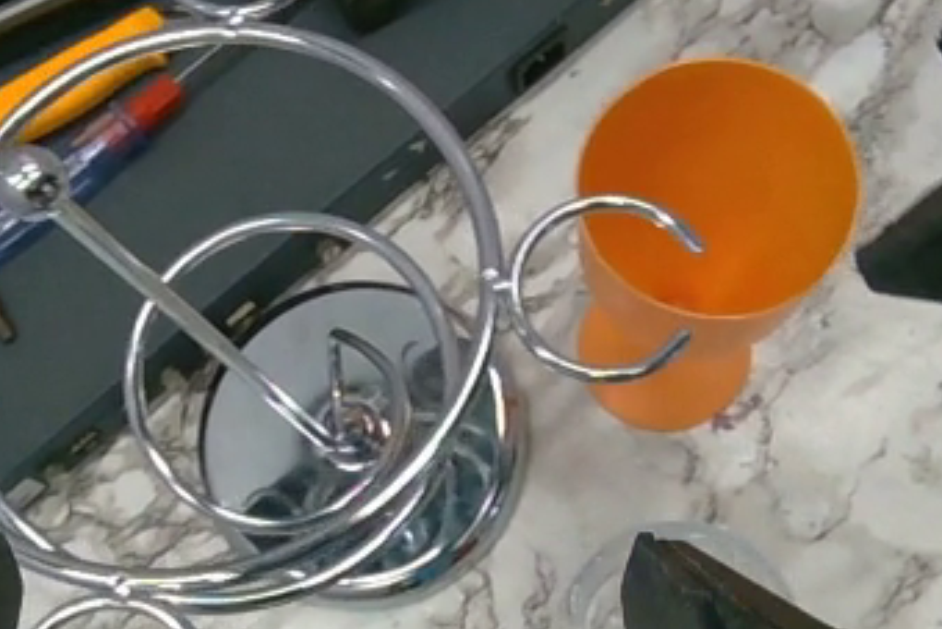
Along the tool axis, the orange cup located at (724, 142) sits beyond the tool tip by 22.2 centimeters.
The lateral offset of the orange cup located at (724, 142) from the gripper fingertips is 12.7 centimeters right.
